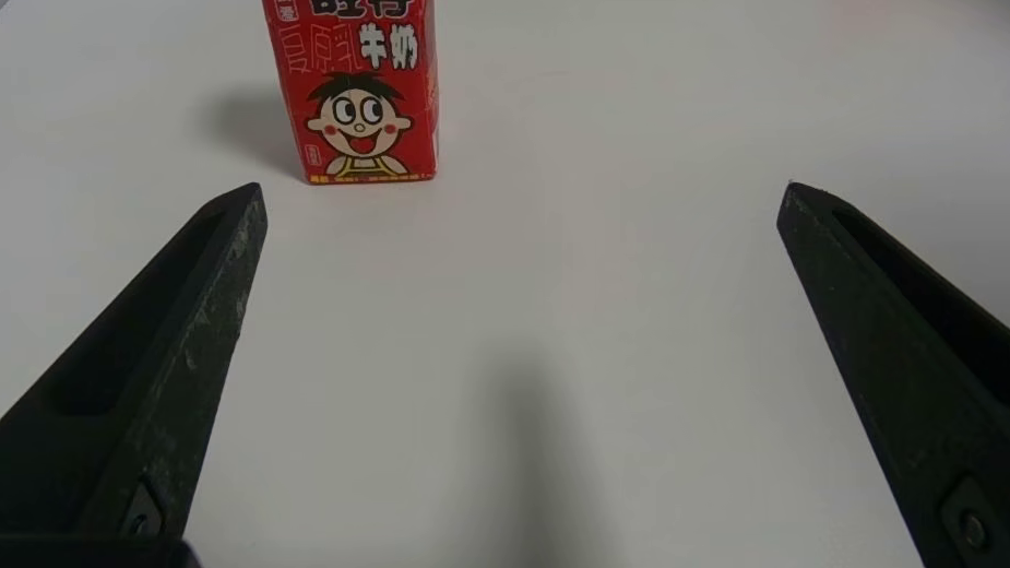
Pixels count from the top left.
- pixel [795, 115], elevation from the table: 0.0 centimeters
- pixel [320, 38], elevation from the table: 6.1 centimeters
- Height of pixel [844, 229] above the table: 9.4 centimeters
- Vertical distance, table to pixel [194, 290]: 10.0 centimeters
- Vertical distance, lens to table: 17.1 centimeters
